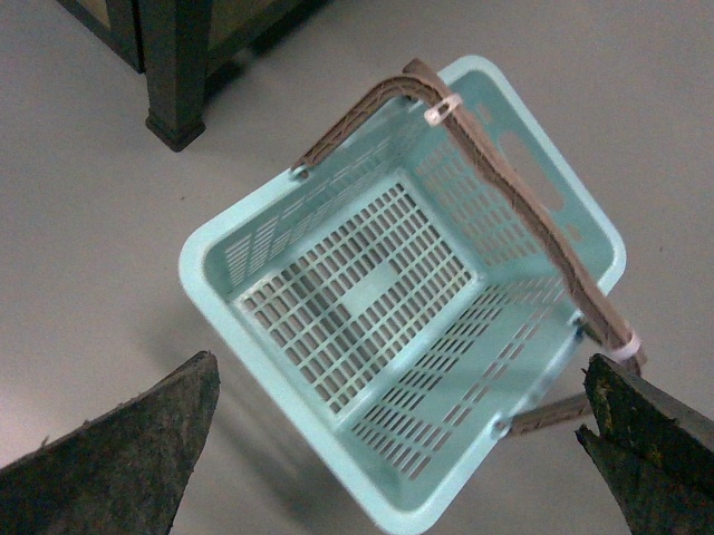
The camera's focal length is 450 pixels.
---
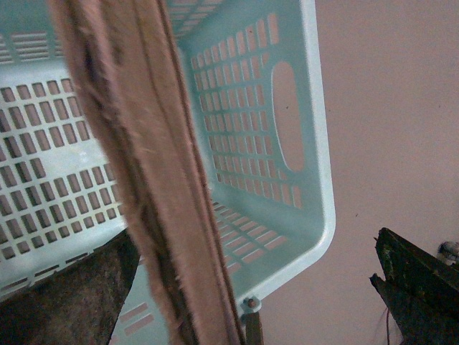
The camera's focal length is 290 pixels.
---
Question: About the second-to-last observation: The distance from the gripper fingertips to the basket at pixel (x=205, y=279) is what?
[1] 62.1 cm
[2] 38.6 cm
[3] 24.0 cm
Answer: 3

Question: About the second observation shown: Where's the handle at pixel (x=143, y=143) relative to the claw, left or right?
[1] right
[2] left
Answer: 2

